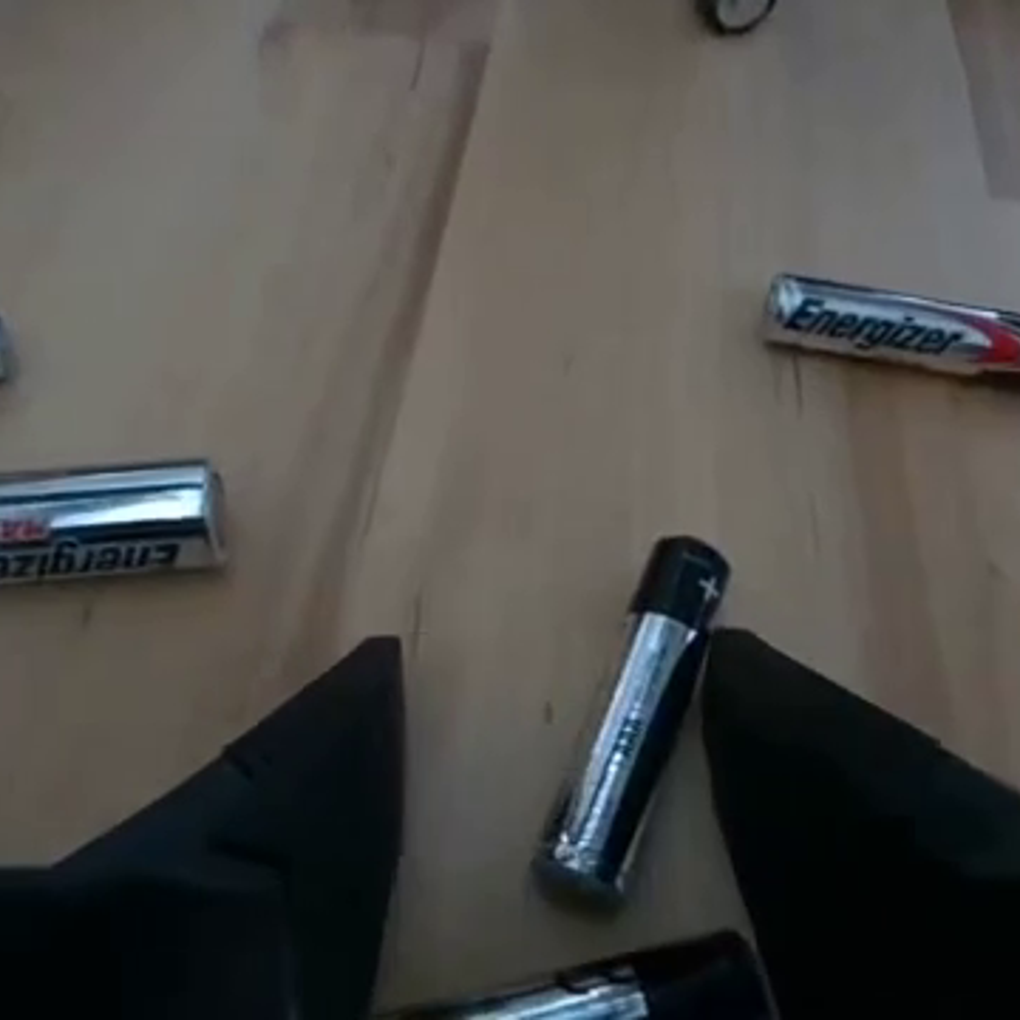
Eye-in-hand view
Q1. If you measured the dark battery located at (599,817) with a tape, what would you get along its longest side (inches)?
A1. about 1.8 inches

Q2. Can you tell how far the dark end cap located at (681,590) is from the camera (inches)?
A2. about 4.4 inches

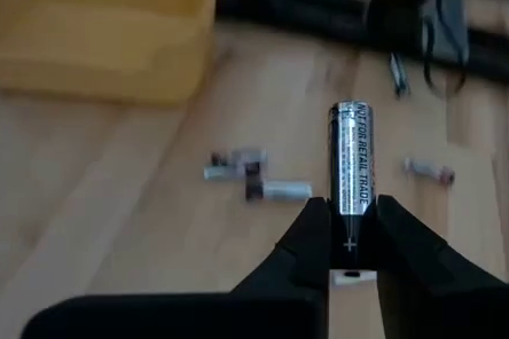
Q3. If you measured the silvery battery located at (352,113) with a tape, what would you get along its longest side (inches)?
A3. about 1.7 inches

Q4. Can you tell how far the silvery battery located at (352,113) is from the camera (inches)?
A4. about 4.4 inches

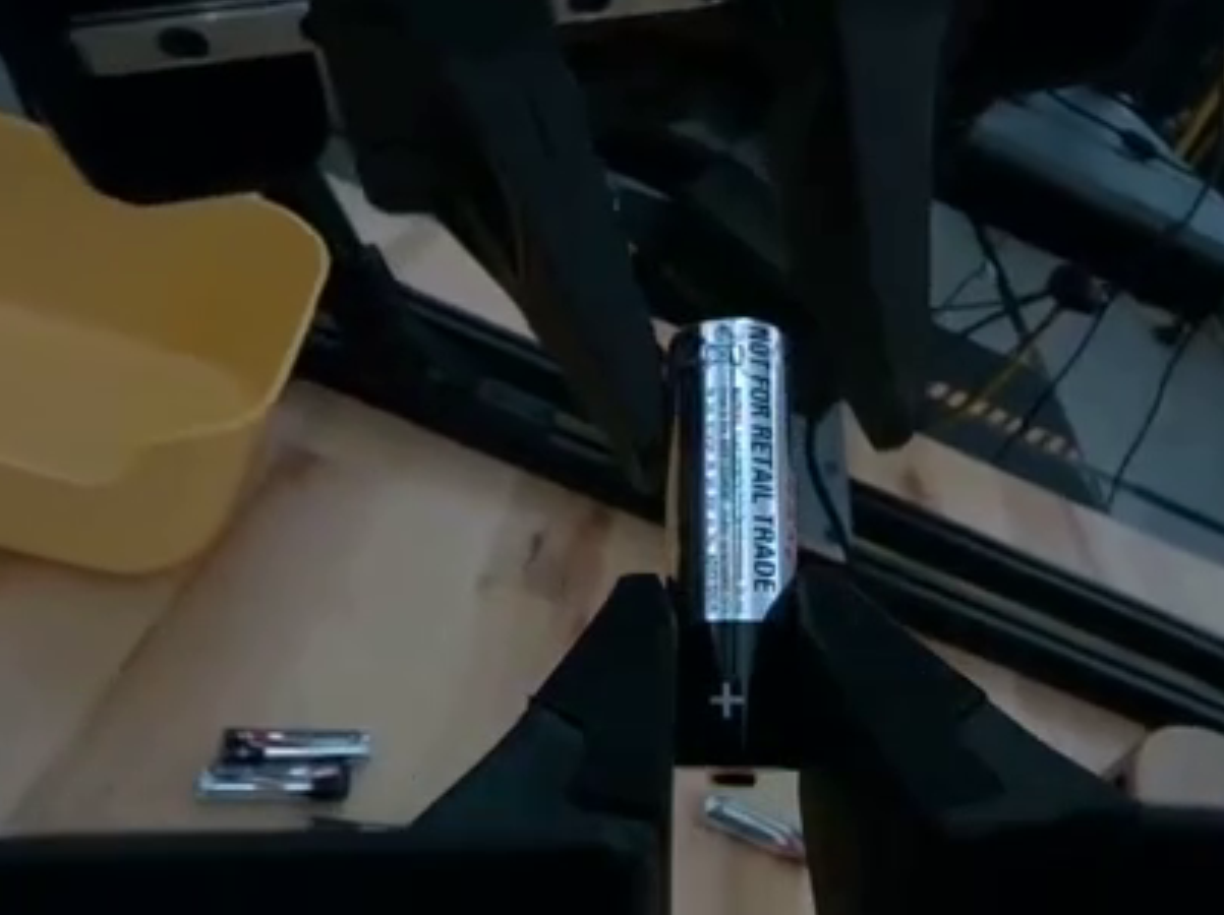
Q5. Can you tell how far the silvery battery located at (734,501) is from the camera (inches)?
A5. about 4.2 inches

